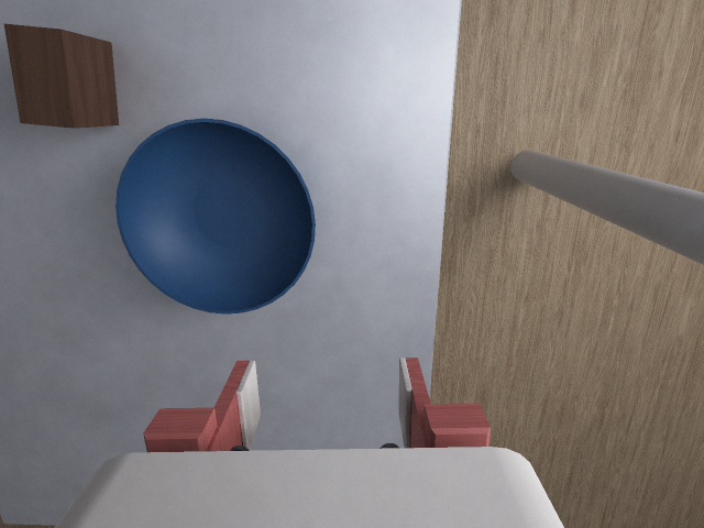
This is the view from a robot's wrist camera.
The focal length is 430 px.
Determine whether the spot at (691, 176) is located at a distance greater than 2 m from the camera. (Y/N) N
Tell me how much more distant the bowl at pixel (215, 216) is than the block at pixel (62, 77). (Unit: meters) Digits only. 0.10
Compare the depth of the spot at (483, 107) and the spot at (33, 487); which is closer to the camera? spot at (33, 487)
